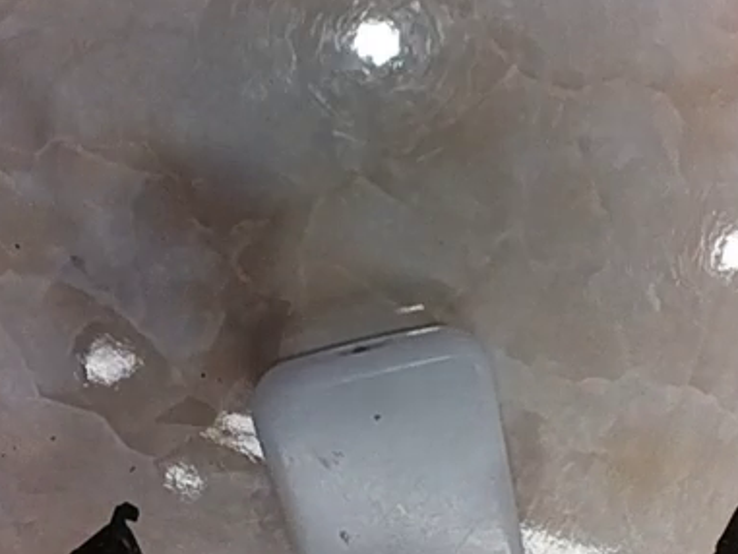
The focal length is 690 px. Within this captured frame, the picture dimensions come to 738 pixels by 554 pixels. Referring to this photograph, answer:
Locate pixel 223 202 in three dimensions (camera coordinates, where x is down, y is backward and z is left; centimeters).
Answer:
(-1.7, -15.2, 3.3)

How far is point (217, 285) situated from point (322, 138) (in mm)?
41

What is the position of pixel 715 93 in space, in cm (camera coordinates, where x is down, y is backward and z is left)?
(-4.7, -15.9, -9.1)

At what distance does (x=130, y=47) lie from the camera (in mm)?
143

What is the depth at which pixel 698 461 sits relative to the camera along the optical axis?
18.0cm

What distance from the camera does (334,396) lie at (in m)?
0.146

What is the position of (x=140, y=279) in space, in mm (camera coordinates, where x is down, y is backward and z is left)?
(1, -153, 53)

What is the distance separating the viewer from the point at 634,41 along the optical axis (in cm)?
15.4

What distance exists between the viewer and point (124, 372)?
0.515 feet

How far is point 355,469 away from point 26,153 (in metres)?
0.104

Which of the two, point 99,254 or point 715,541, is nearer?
point 99,254

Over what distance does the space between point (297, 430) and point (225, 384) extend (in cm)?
2.5

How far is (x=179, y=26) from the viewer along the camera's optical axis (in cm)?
14.3

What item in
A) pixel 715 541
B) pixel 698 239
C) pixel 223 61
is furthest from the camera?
pixel 715 541

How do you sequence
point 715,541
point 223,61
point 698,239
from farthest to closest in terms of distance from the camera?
point 715,541 > point 698,239 > point 223,61

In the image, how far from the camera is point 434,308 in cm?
16.2

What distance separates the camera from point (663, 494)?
0.592 ft

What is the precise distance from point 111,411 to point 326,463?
5.5cm

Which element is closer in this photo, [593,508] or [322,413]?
[322,413]

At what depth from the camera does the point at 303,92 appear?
14.9 centimetres

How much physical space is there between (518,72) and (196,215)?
8.2cm

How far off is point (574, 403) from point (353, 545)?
6.7cm

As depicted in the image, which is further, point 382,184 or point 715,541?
point 715,541
